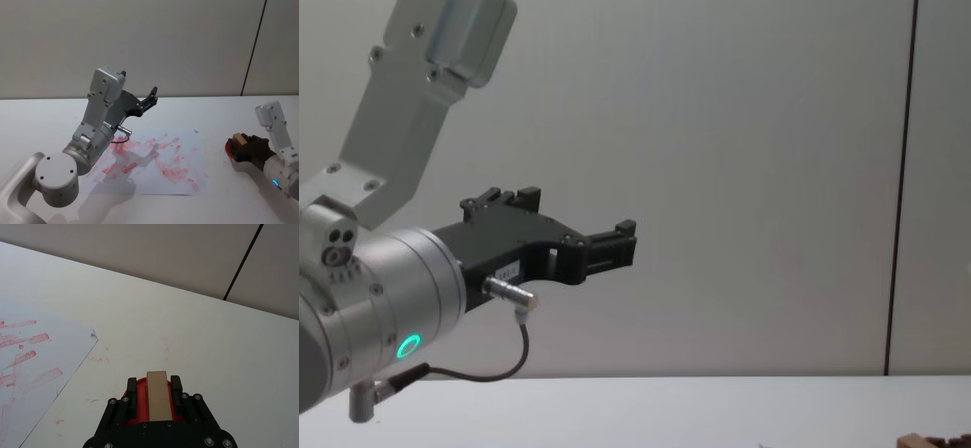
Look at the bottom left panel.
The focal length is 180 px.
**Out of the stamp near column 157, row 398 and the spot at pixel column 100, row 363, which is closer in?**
Closer: the stamp near column 157, row 398

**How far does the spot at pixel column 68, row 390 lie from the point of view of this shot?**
About 194 millimetres.

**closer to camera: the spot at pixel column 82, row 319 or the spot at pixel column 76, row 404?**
The spot at pixel column 76, row 404 is nearer.

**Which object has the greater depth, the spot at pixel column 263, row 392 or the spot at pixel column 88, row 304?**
The spot at pixel column 88, row 304 is the more distant one.

